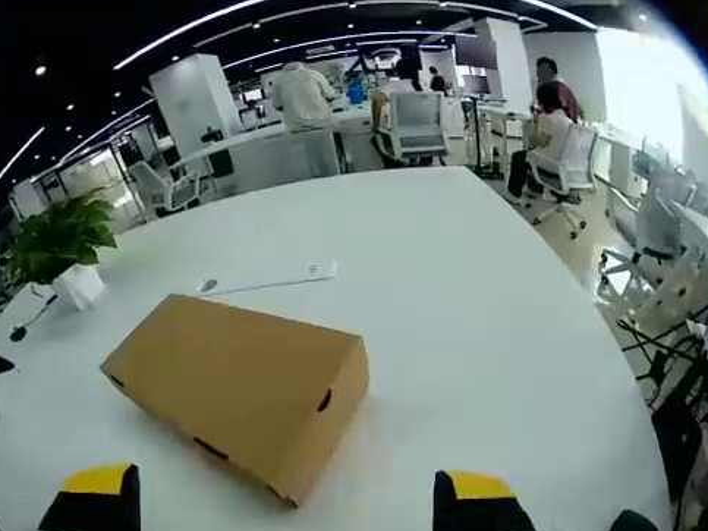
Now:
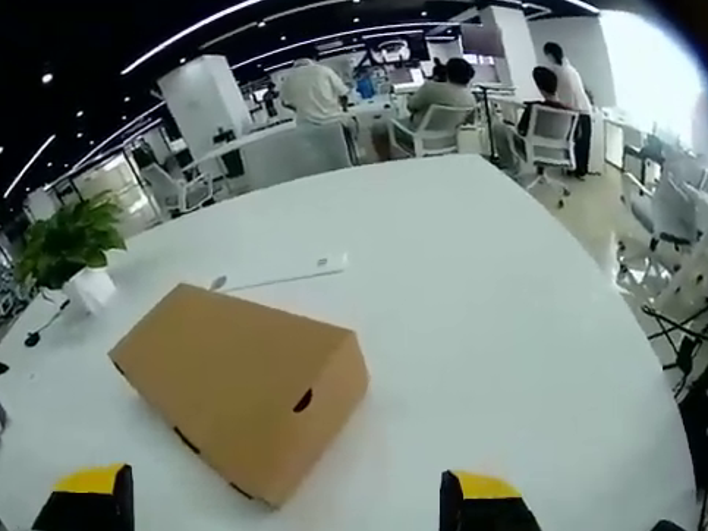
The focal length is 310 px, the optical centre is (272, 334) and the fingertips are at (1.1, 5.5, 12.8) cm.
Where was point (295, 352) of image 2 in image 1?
[307, 357]
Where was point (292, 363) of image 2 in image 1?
[306, 366]
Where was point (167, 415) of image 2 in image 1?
[177, 421]
